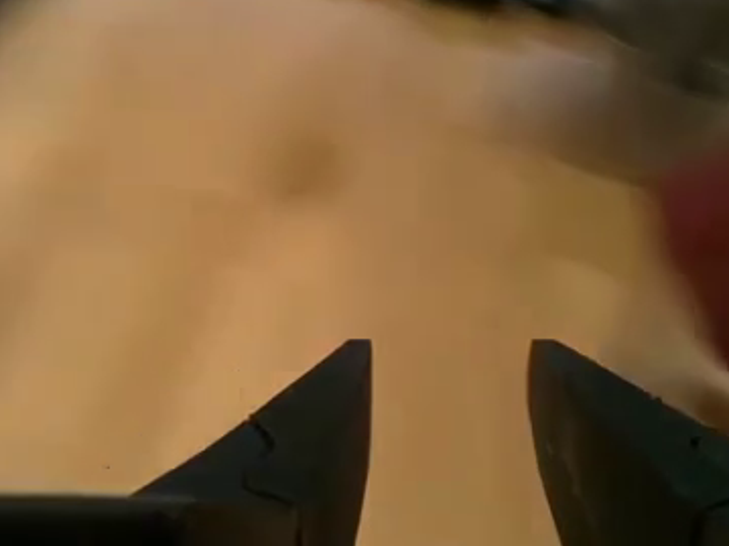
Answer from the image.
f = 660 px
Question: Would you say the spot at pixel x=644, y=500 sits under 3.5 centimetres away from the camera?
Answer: No.

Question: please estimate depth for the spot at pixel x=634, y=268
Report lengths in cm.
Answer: Close to 43.0 centimetres.

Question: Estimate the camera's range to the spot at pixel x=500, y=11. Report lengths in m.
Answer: That's 0.618 metres.

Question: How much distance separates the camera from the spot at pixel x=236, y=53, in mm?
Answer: 517 millimetres, roughly.

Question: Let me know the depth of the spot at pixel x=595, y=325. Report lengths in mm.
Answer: Approximately 396 millimetres.

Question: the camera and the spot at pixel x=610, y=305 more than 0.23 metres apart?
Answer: Yes.

